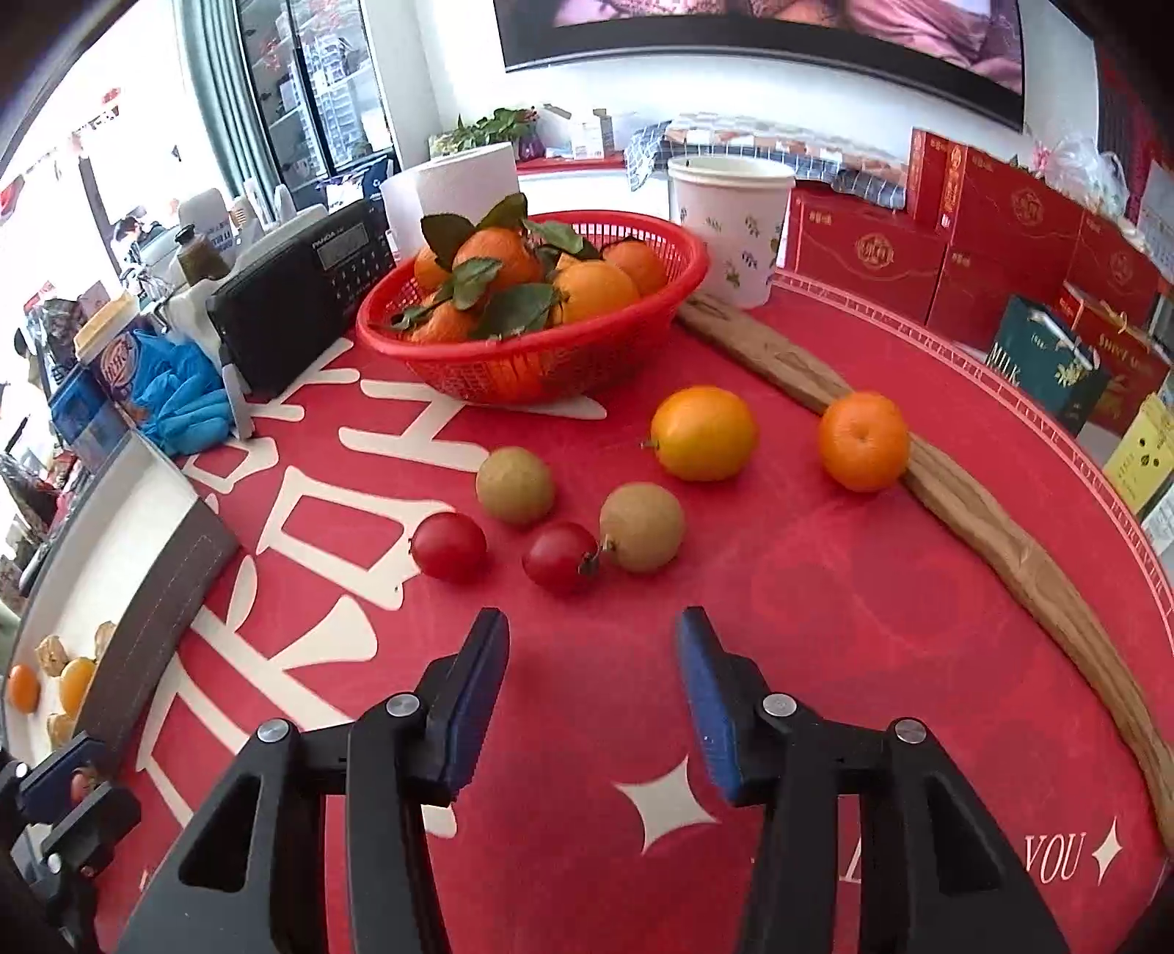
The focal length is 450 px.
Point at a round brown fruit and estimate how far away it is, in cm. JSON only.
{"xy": [642, 518], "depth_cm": 12.5}
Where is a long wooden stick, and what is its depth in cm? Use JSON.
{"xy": [952, 494], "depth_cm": 13.0}
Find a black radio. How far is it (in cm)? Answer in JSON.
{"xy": [283, 310], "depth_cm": 22.4}
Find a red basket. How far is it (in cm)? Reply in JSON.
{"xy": [572, 359], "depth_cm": 15.9}
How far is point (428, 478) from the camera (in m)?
0.176
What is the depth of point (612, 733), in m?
0.109
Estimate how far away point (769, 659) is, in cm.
11.6
